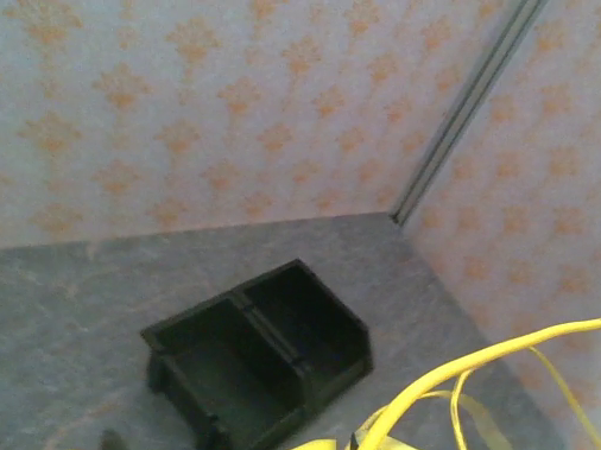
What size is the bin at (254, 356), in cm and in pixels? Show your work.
Real span ≈ 24.0 cm
Opposite edges: (180, 412), (330, 292)
Apparent span = √((330 − 180)² + (412 − 292)²) = 192 px
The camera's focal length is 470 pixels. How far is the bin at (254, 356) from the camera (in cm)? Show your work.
Depth = focal length × real span ÷ apparent span = 470 × 24.0 ÷ 192 = 58.8 cm
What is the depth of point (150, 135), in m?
0.575
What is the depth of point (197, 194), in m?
0.683
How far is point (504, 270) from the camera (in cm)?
83.8
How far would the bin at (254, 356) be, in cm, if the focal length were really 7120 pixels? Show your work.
Depth = focal length × real span ÷ apparent span = 7120 × 24.0 ÷ 192 = 890.0 cm
